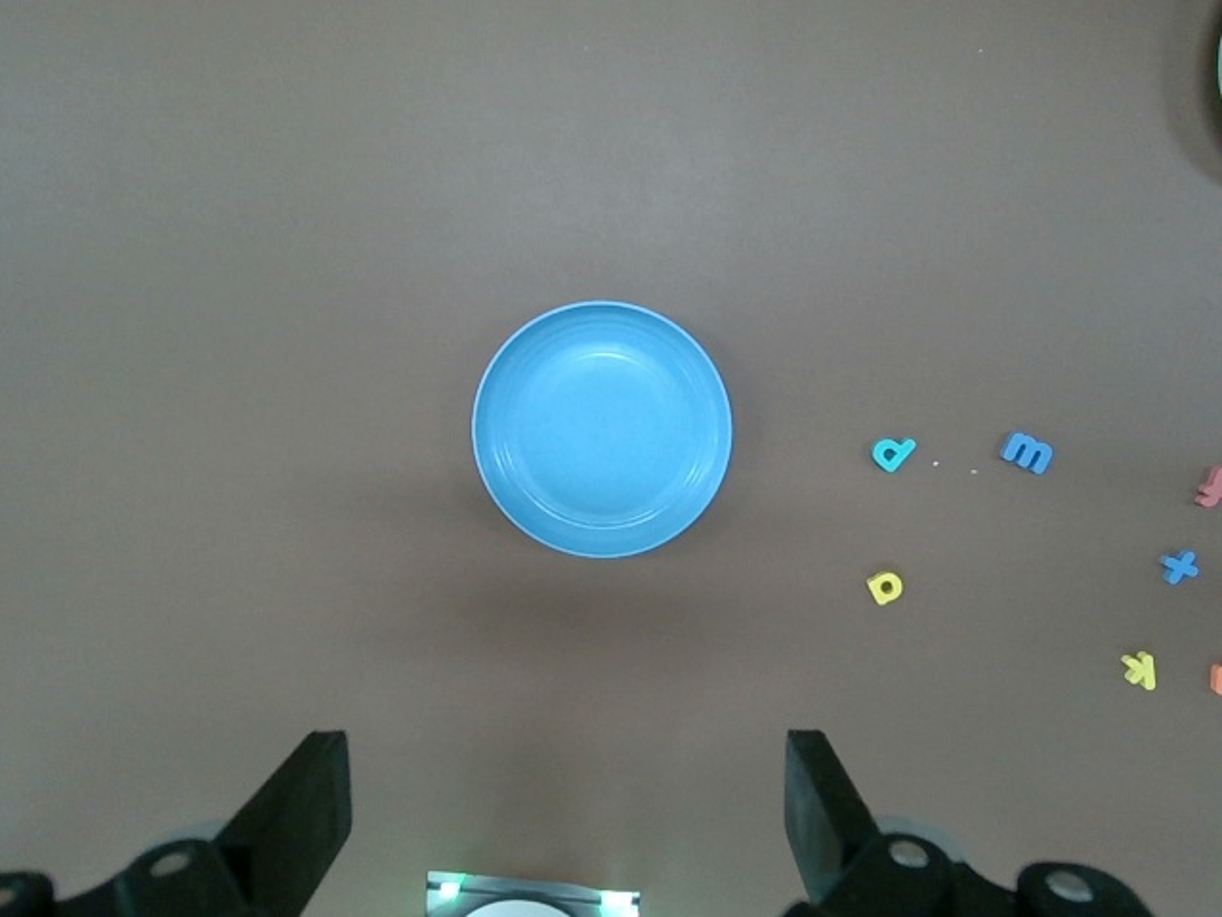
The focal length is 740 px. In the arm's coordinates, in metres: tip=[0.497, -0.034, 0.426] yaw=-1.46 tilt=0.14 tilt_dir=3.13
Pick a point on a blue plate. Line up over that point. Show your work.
Blue plate: at (600, 425)
Where the gripper would land: (613, 422)
Error right in the picture ≈ -0.010 m
Error up in the picture ≈ -0.002 m
Picture right, in the arm's axes = (cos(yaw), sin(yaw)) = (cos(-1.46), sin(-1.46)) = (0.111, -0.994)
Picture up, in the arm's axes = (-sin(yaw), cos(yaw)) = (0.994, 0.111)
Move = error right · picture right + error up · picture up = -0.010 · (0.111, -0.994) + (-0.002) · (0.994, 0.111) = (-0.003, 0.010) m
Goal = tip + move = (0.497, -0.034) + (-0.003, 0.010) = (0.494, -0.024) m
Distance to move = √((-0.003)² + 0.010²) = 0.010 m
Lined up to begin with (within 0.02 m)? 0.010 < 0.02, so yes
